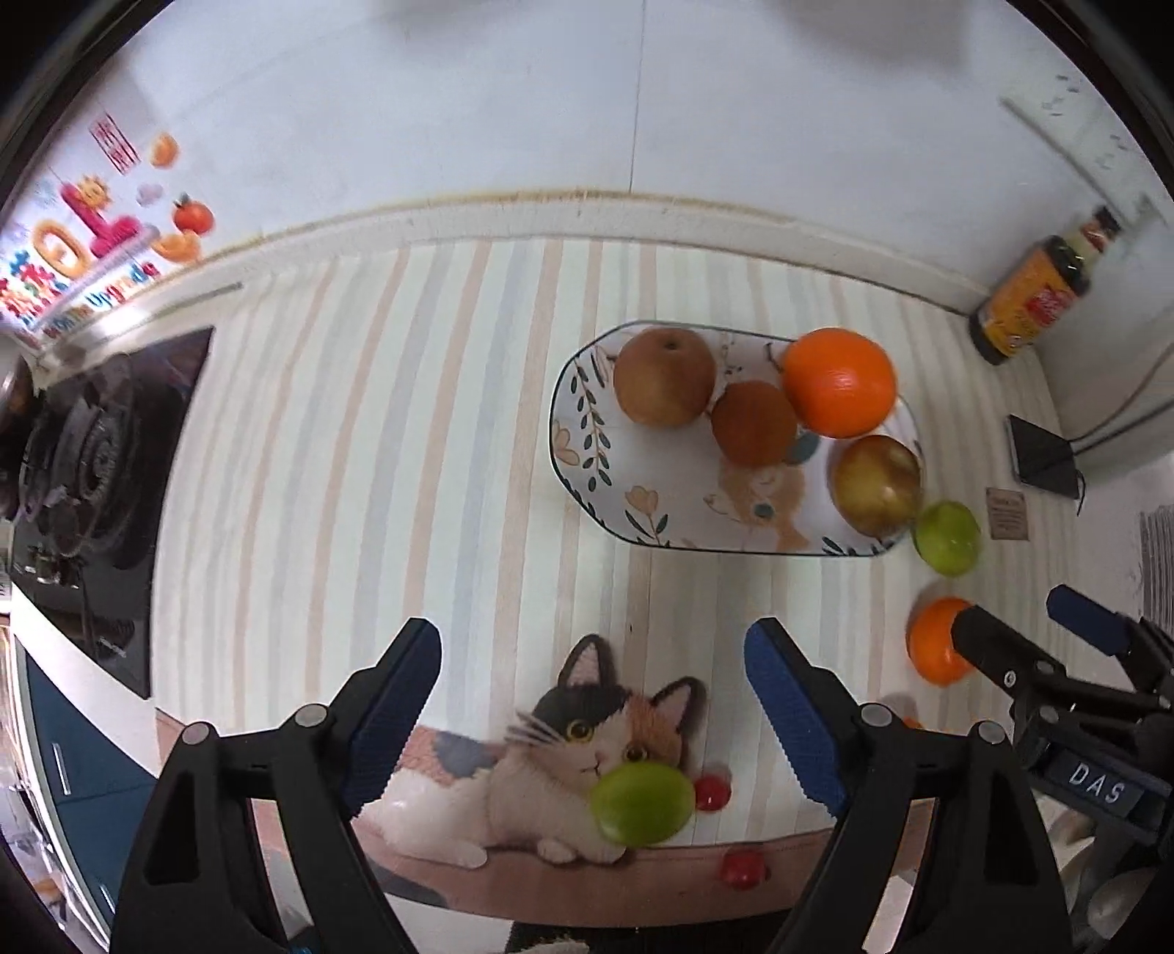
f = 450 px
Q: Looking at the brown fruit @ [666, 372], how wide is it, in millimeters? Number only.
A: 61
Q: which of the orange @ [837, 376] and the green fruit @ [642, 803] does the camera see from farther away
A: orange
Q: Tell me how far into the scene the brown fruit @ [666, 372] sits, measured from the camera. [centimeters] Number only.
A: 25
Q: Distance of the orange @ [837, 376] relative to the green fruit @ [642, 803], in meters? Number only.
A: 0.27
